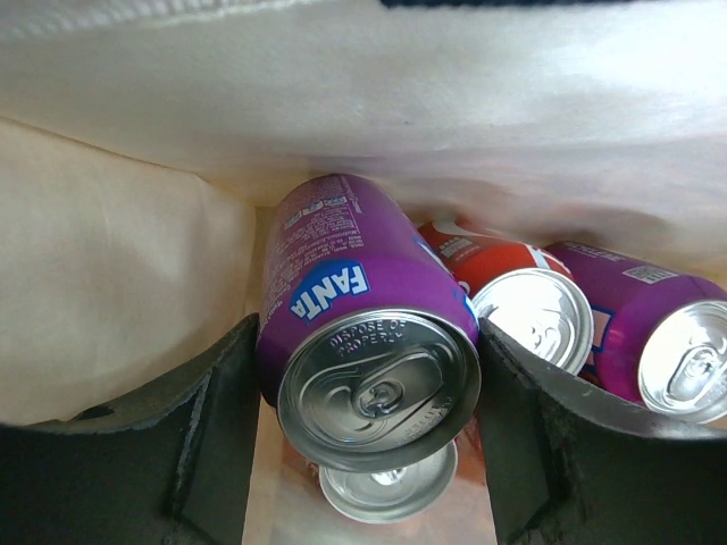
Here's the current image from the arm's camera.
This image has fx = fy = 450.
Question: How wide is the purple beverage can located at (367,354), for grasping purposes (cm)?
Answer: around 5.6 centimeters

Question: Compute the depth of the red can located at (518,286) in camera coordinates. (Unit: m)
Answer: around 0.159 meters

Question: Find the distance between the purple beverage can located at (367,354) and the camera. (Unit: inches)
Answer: around 4.2 inches

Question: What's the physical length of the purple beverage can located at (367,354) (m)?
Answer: around 0.098 meters

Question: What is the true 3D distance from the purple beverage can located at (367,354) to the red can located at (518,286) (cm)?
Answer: around 7.7 centimeters

